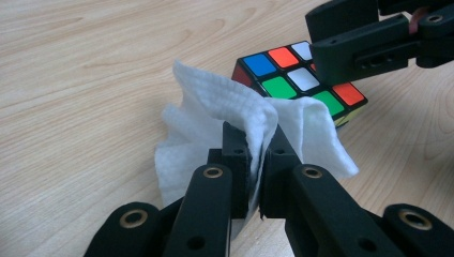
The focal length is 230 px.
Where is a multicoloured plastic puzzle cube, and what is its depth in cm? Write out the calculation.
Location: (276, 72)
Endpoints: (250, 55), (367, 102)
Size in the image = sqrt((367 - 250)^2 + (102 - 55)^2) = 126 px
True size: about 6.9 cm
Depth = focal length * true size / size in the image = 230 * 6.9 / 126 = 12.6 cm
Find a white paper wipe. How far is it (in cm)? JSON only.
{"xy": [220, 101], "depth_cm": 9.2}
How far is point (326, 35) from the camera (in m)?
0.15
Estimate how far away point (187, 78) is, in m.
0.10
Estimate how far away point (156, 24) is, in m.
0.22
